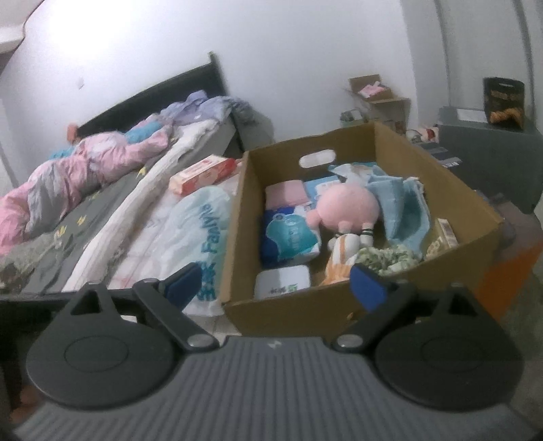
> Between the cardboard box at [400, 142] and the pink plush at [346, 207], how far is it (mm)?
164 millimetres or so.
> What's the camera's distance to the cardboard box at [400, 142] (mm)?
Estimated at 396 millimetres.
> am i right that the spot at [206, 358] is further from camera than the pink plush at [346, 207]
No
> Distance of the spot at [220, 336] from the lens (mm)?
Close to 304 millimetres.
